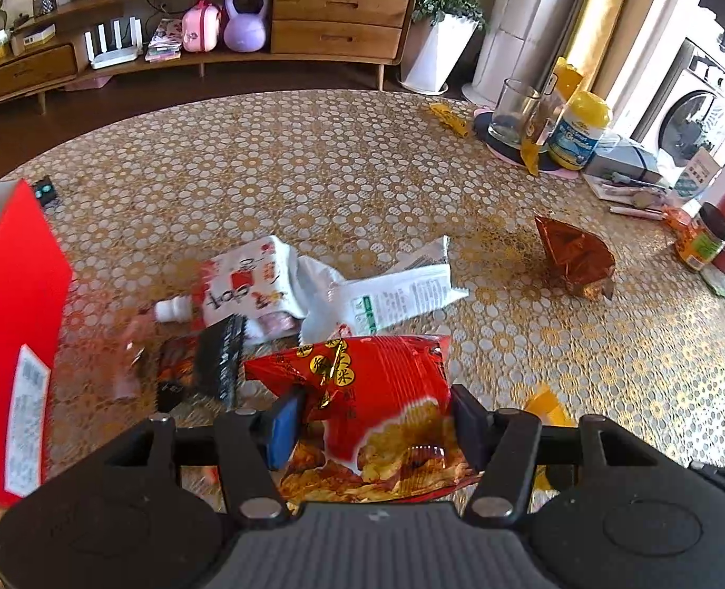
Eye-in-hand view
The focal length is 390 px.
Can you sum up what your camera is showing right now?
My black gripper is at a snack packet on a flower-patterned table scattered with wrappers, with jars and a glass off to the right and a wooden cabinet behind.
Pick the farther one: the red chip bag near (382, 405) or the white wrapper near (403, 295). Answer in a sentence.
That's the white wrapper.
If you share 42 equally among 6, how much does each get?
Each gets 7.
What distance is the cap near (173, 310) from the camera at? (in meters) No need to be exact. Answer in a sentence.
The depth is 0.26m.
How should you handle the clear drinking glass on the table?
Grip it gently and keep it upright, because it could break.
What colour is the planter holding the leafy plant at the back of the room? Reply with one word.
White
